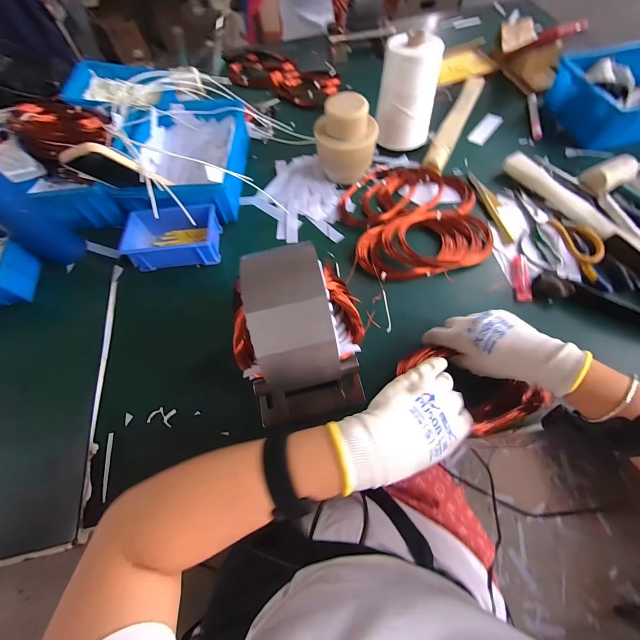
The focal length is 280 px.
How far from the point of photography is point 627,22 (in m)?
1.20

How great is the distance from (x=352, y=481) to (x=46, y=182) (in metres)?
0.79

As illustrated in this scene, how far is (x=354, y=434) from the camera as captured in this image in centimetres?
23.2

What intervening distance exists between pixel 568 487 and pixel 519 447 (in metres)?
0.23

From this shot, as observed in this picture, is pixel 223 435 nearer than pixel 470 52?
Yes

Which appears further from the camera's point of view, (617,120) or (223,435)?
(617,120)

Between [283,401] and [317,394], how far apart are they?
44 millimetres

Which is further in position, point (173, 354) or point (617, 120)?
point (617, 120)

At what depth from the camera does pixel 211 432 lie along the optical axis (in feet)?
1.25

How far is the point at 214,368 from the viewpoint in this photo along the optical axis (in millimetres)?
414

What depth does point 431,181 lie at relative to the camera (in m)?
0.56

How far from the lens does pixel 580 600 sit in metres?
0.89

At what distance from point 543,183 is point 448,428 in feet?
1.71

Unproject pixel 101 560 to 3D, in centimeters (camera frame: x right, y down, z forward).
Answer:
(-16.1, 17.7, 20.9)

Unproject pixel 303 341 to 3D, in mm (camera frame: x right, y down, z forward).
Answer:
(-15, 19, 253)

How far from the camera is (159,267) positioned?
1.604ft

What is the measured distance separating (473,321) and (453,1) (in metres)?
2.72

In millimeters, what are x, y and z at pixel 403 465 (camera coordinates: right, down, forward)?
(71, 123, 242)

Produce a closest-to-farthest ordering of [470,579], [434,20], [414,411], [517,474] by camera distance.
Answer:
[414,411] → [470,579] → [517,474] → [434,20]

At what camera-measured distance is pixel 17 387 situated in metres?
0.51

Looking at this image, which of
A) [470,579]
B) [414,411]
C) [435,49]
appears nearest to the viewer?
[414,411]

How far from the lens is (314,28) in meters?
0.99

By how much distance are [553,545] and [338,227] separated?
48.66 inches
